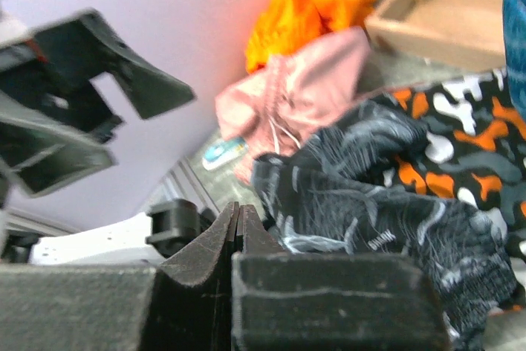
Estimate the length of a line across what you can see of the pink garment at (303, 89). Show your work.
Real size ≈ 30.8 cm
Edges: (236, 137), (368, 44)
Size in the image = sqrt((368 - 236)^2 + (137 - 44)^2) = 161 px
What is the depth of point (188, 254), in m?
0.09
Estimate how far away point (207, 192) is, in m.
0.70
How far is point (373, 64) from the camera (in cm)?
57.8
